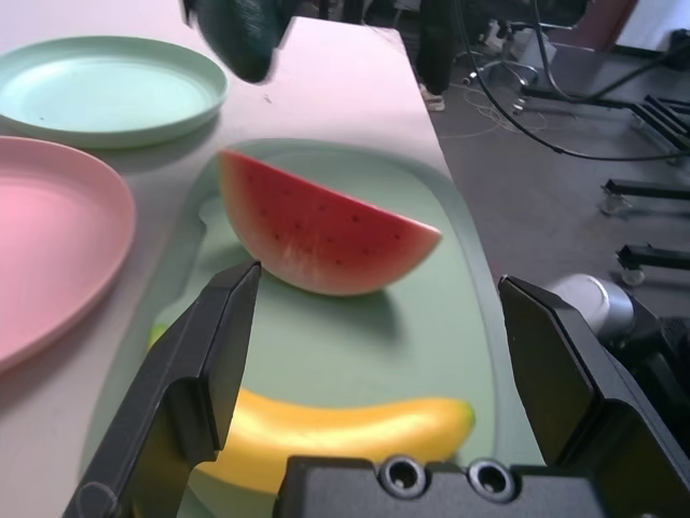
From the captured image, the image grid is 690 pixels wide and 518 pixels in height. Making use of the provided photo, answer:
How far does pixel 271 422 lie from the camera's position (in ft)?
0.586

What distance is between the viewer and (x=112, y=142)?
317mm

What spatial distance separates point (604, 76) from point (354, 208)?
3448 mm

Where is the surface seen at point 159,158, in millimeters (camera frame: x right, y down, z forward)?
(-149, -83, 340)

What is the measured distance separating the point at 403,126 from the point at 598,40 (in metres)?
3.785

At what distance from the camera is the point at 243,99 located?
431 millimetres

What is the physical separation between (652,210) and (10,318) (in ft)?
7.220

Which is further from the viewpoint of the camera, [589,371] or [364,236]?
[364,236]

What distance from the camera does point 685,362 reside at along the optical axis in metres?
0.397

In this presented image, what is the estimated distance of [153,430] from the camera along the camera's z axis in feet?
0.231

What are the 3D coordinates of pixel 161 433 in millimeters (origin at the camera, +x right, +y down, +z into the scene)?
(-32, 30, 74)

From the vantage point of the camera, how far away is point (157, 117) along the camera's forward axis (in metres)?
0.375

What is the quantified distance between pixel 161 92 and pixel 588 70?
3.400 metres

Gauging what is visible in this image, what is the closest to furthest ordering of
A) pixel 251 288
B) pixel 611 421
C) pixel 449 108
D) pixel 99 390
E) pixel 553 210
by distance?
pixel 611 421, pixel 251 288, pixel 99 390, pixel 553 210, pixel 449 108

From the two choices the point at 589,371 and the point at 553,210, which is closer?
the point at 589,371

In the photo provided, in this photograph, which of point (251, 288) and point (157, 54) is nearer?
point (251, 288)

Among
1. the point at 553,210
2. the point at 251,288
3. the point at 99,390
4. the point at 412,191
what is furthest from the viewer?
the point at 553,210

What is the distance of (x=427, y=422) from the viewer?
0.188 metres

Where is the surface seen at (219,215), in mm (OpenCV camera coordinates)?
(-90, -33, 307)

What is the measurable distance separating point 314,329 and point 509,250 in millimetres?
1447

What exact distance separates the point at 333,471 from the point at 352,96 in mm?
471

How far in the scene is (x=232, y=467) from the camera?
16.8 cm

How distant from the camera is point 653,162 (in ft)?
6.960
